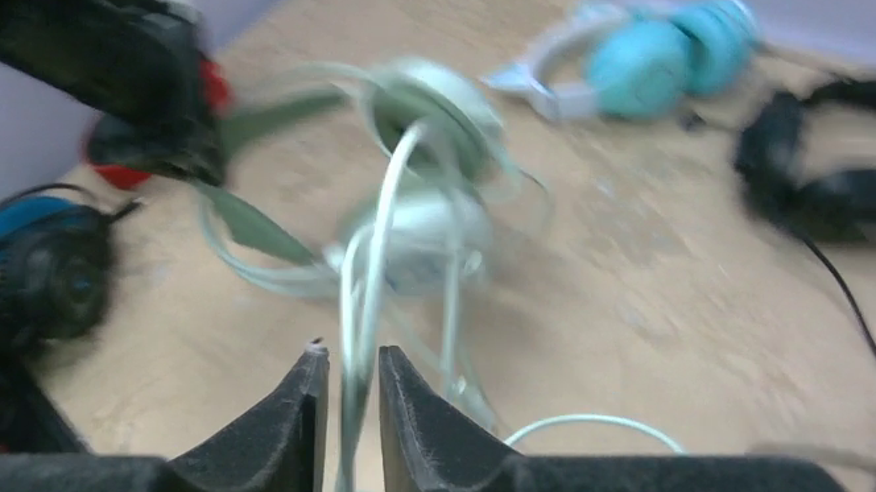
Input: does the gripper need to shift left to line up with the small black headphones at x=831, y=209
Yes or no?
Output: no
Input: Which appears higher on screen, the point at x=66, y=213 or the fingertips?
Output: The point at x=66, y=213 is higher in the photo.
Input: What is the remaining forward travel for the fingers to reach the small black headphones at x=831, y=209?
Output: 20.8 cm from the fingertips.
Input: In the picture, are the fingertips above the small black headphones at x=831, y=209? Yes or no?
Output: No.
